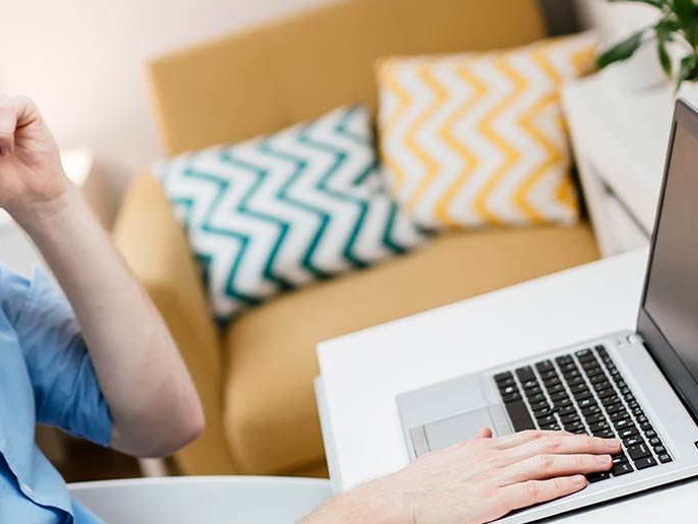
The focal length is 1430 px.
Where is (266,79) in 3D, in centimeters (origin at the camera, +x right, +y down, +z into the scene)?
(-18, -39, 306)

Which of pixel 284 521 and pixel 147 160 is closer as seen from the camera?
pixel 284 521

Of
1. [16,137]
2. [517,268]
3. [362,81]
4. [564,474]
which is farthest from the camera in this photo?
[362,81]

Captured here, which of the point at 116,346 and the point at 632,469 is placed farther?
the point at 116,346

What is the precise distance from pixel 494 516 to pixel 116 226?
1.81 m

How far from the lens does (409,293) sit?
257 centimetres

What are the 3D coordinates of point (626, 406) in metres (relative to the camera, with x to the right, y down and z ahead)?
(0.25, 0.13, 1.34)

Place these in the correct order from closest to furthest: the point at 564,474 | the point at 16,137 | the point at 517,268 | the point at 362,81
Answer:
1. the point at 564,474
2. the point at 16,137
3. the point at 517,268
4. the point at 362,81

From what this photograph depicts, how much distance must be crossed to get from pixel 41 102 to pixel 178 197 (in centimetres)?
68

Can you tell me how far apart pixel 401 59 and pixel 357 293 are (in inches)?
23.1

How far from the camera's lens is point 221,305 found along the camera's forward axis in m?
2.75

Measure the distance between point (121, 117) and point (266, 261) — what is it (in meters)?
0.85

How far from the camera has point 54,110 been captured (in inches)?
133

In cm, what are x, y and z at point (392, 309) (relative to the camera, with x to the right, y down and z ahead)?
(7, 8, 254)

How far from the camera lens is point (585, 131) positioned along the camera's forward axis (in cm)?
246

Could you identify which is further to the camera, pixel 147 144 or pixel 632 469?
pixel 147 144

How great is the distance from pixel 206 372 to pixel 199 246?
0.38 m

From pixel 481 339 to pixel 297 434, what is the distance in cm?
84

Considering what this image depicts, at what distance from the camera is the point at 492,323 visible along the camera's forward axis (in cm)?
167

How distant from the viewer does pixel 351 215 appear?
2770mm

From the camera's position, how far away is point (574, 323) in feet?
5.26

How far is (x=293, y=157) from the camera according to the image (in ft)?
9.36

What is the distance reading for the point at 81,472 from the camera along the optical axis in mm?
3139
